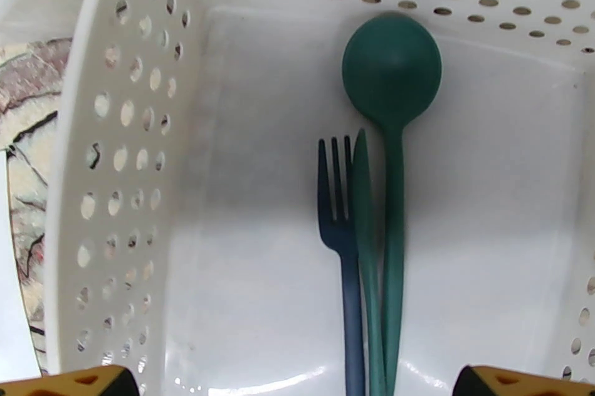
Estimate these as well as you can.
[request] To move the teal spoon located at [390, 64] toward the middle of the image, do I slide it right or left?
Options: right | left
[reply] left
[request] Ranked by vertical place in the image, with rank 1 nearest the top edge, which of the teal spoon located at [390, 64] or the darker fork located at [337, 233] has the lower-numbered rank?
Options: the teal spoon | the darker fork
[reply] the teal spoon
